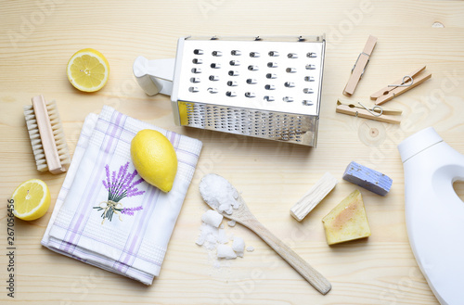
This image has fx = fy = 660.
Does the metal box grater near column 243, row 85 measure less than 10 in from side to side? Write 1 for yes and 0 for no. 1
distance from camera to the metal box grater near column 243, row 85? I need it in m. I'd estimate 0.700 m.
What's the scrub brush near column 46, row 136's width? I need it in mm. Just about 36 mm.
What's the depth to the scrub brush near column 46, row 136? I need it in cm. Looks like 73.8 cm.
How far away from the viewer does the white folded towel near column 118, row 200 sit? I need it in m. Roughly 0.727 m.
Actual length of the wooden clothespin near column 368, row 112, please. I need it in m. It comes to about 0.072 m.
